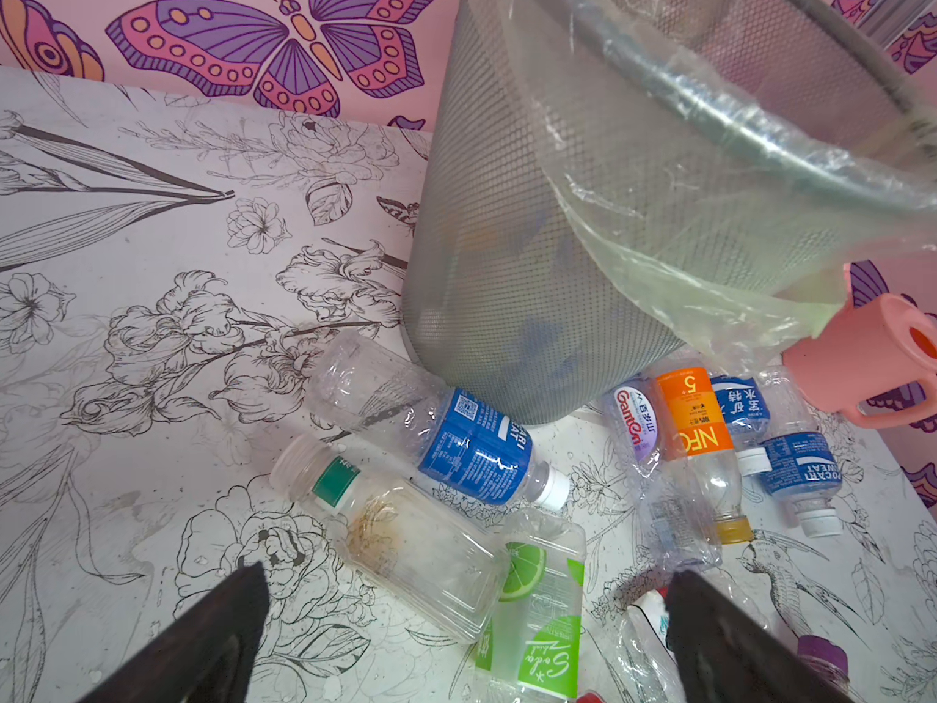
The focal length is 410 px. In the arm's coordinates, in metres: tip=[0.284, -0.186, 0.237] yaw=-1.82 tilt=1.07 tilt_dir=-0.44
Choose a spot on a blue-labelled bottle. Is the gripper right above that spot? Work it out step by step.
Blue-labelled bottle: at (371, 393)
Going straight down, the gripper lands at: (359, 623)
Error right in the image ≈ -0.013 m (as if seen from straight overhead; perspective puts the point's pixel right of the landing spot)
Error up in the image ≈ 0.157 m
Image right, in the arm's axes = (cos(yaw), sin(yaw)) = (cos(-1.82), sin(-1.82)) = (-0.247, -0.969)
Image up, in the arm's axes = (-sin(yaw), cos(yaw)) = (0.969, -0.247)
Move = error right × image right + error up × image up = -0.013 × (-0.247, -0.969) + 0.157 × (0.969, -0.247) = (0.155, -0.026) m
Goal = tip + move = (0.284, -0.186) + (0.155, -0.026) = (0.439, -0.212) m
Distance to move = √(0.155² + (-0.026)²) = 0.157 m
Lined up (within 0.02 m)? 0.157 ≥ 0.02, so no
